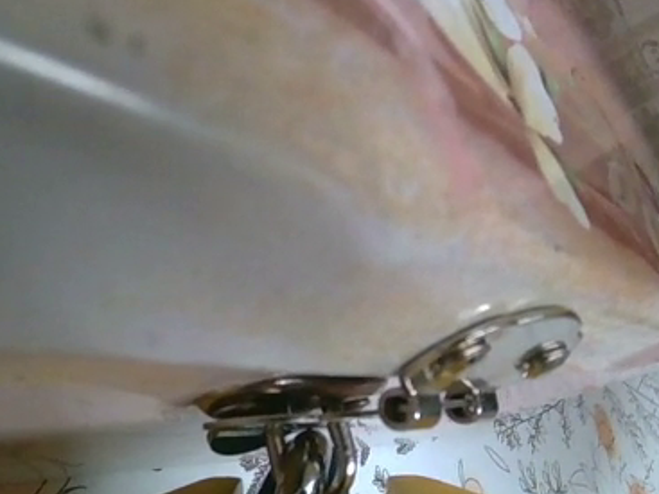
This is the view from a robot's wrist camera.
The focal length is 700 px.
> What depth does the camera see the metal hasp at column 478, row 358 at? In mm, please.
60 millimetres
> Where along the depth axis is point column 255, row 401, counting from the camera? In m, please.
0.063 metres
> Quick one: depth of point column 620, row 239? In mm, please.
65 millimetres
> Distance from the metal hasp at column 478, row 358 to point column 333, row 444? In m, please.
0.018 metres
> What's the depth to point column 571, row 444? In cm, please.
26.5 centimetres
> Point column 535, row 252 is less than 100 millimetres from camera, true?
Yep
